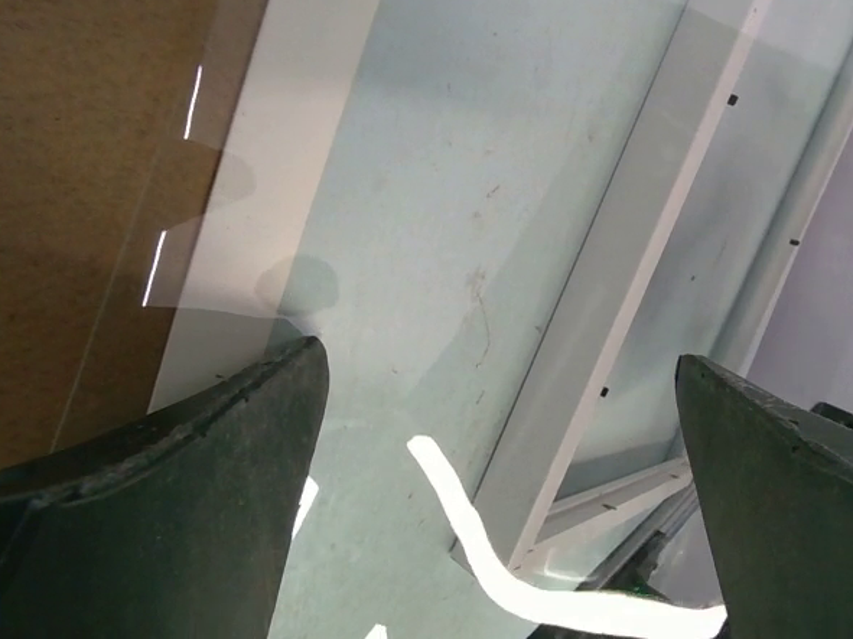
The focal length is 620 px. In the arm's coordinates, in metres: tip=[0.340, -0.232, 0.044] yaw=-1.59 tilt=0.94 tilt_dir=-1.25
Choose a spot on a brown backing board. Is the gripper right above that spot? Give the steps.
Brown backing board: pixel (16, 163)
Spot straight below the gripper: (386, 313)
Error right in the image ≈ -0.065 m
Error up in the image ≈ 0.066 m
Image right, in the arm's axes = (cos(yaw), sin(yaw)) = (cos(-1.59), sin(-1.59)) = (-0.019, -1.000)
Image up, in the arm's axes = (-sin(yaw), cos(yaw)) = (1.000, -0.019)
Move = error right × image right + error up × image up = -0.065 × (-0.019, -1.000) + 0.066 × (1.000, -0.019) = (0.067, 0.064) m
New position = tip + move = (0.340, -0.232) + (0.067, 0.064) = (0.407, -0.168) m
Distance to move = √(0.067² + 0.064²) = 0.093 m
Lined up (within 0.02 m)? 0.093 ≥ 0.02, so no
